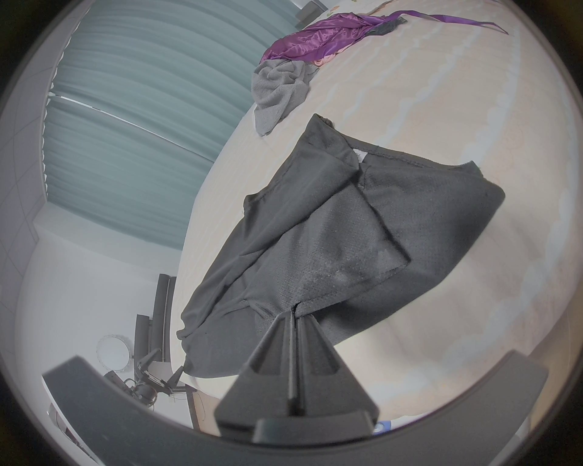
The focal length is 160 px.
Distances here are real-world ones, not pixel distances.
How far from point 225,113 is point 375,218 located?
5.413 feet

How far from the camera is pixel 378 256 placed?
8.3 cm

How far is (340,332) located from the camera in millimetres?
91

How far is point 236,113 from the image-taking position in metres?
1.18

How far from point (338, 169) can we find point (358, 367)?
0.466ft

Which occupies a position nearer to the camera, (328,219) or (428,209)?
(428,209)

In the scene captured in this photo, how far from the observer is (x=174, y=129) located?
1.09 meters

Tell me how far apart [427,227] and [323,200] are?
7.6 centimetres

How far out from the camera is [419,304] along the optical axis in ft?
0.22

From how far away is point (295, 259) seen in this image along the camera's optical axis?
125 mm

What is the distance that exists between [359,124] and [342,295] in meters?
0.17

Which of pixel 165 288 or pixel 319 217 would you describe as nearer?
pixel 319 217

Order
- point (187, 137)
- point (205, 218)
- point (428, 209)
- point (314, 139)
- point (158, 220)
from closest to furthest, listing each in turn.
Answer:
point (428, 209) → point (314, 139) → point (205, 218) → point (187, 137) → point (158, 220)

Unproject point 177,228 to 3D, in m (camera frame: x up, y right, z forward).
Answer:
(0.067, -1.606, 1.916)

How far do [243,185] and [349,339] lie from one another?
34.3 cm

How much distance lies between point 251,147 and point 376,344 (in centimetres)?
48.9

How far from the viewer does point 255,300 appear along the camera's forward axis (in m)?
0.15

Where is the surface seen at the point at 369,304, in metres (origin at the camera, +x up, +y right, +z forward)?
(-0.043, 0.047, 0.084)

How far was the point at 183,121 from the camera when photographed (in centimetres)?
107.3

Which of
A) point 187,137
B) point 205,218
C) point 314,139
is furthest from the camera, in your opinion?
point 187,137

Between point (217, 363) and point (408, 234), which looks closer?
point (408, 234)

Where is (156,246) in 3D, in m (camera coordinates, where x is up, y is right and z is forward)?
(-0.202, -2.072, 1.960)

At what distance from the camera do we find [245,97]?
43.42 inches
